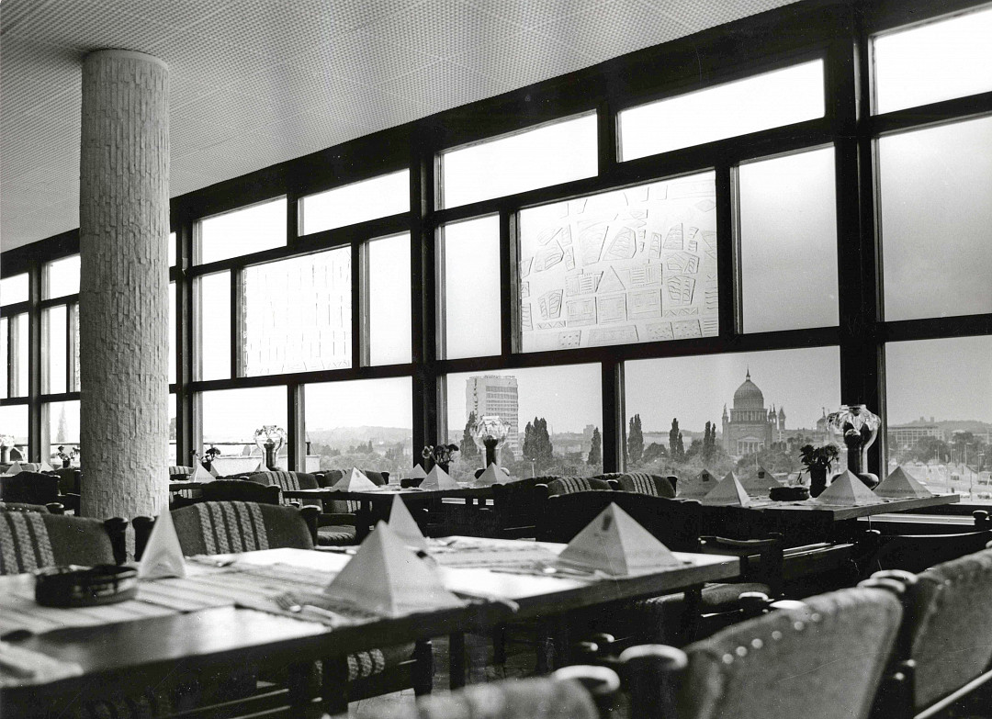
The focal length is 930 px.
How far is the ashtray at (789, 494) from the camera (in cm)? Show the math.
Edges: (769, 494), (809, 494)
True size: about 17.7 cm
Size in the image = 809 - 769 = 40 px
Depth = focal length * true size / size in the image = 930 * 17.7 / 40 = 411.5 cm
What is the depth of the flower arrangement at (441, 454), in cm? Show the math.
Edges: (421, 455), (460, 452)
True size: about 26.8 cm
Size in the image = sqrt((460 - 421)^2 + (455 - 452)^2) = 39 px
Depth = focal length * true size / size in the image = 930 * 26.8 / 39 = 639.1 cm
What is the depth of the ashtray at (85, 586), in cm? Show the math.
Edges: (34, 588), (138, 583)
True size: about 17.8 cm
Size in the image = sqrt((138 - 34)^2 + (588 - 583)^2) = 104 px
Depth = focal length * true size / size in the image = 930 * 17.8 / 104 = 159.2 cm
